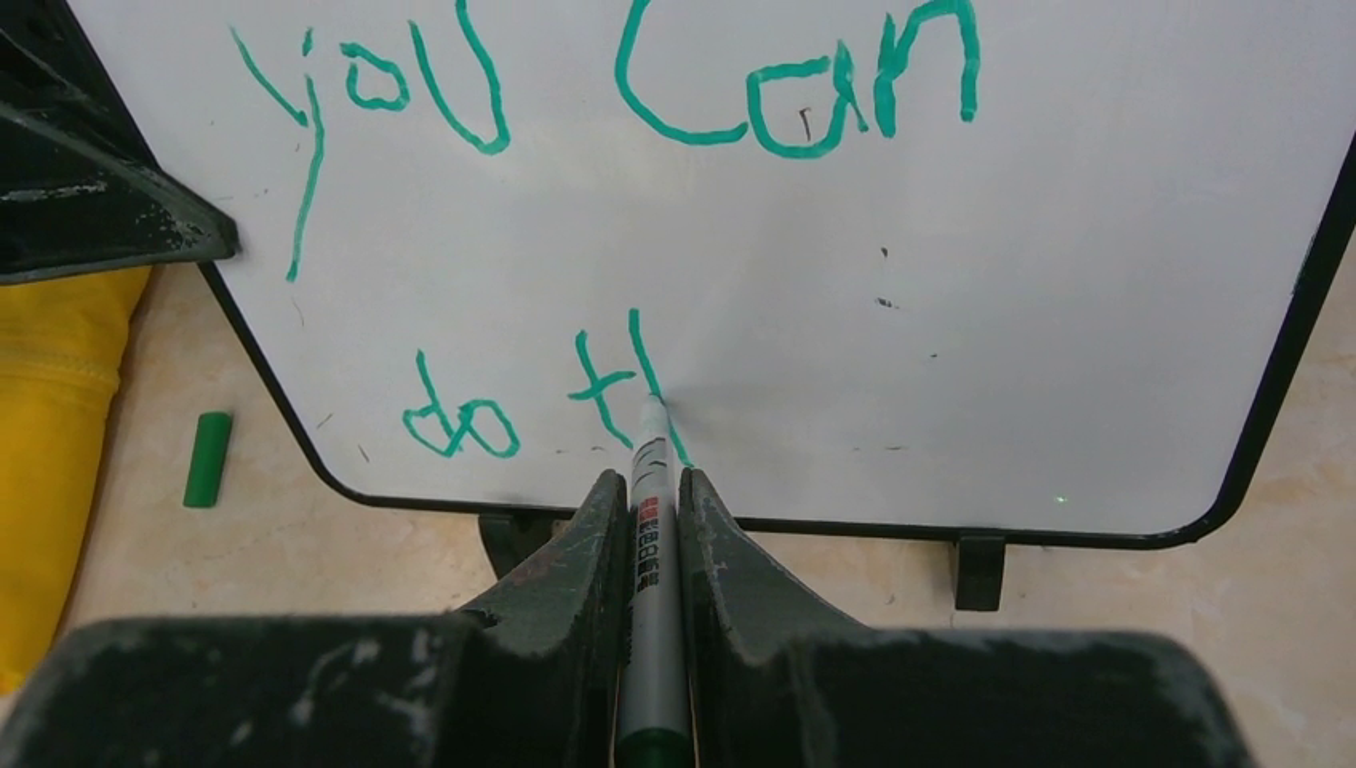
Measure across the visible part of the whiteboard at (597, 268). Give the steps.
True span ≈ 29.2 cm
Edges: (219, 268), (1300, 268)
Span in pixels = 1300 - 219 = 1081 px
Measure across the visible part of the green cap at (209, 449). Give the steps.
True span ≈ 4.3 cm
Edges: (198, 508), (217, 411)
Span in pixels = sqrt((217 - 198)^2 + (508 - 411)^2) = 99 px
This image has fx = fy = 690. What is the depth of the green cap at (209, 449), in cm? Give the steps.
Depth = focal length * true span / span in pixels = 690 * 4.3 / 99 = 30.0 cm
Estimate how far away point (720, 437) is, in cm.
21.3
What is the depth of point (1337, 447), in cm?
22.5
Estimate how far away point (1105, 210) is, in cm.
15.2
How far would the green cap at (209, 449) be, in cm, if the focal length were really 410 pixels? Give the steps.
Depth = focal length * true span / span in pixels = 410 * 4.3 / 99 = 17.8 cm
